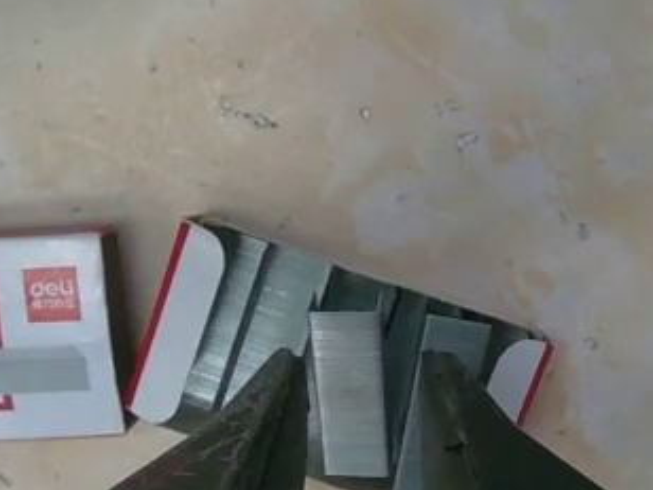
Q: distance between the open box tray located at (153, 334) and the staples located at (348, 391)? In inches, please. Just the number.
1.5

From this vantage point, how far off is the open box tray located at (153, 334)? In inches, please. Just the number.
6.7

Find the depth of the staples located at (348, 391). In inches, please. Just the number.
6.7

How much is the distance from pixel (346, 208) to pixel (331, 62)? In inches, please. Just the number.
1.1

Any idea how far pixel (236, 47) is from pixel (32, 463)? In inches, please. Just the number.
3.6

